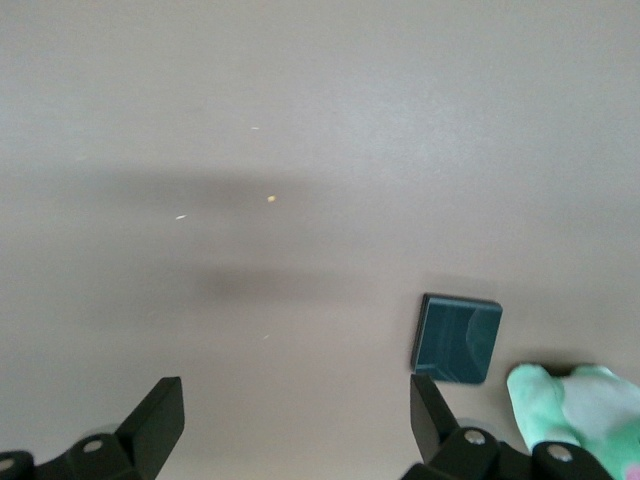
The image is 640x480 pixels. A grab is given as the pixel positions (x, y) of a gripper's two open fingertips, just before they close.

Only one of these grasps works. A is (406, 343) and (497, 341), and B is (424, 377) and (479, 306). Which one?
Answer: A

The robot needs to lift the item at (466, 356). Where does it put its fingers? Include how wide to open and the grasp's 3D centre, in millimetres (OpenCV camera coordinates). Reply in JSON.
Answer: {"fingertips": [[407, 333], [497, 343]], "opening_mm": 90, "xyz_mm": [127, 94, 374]}

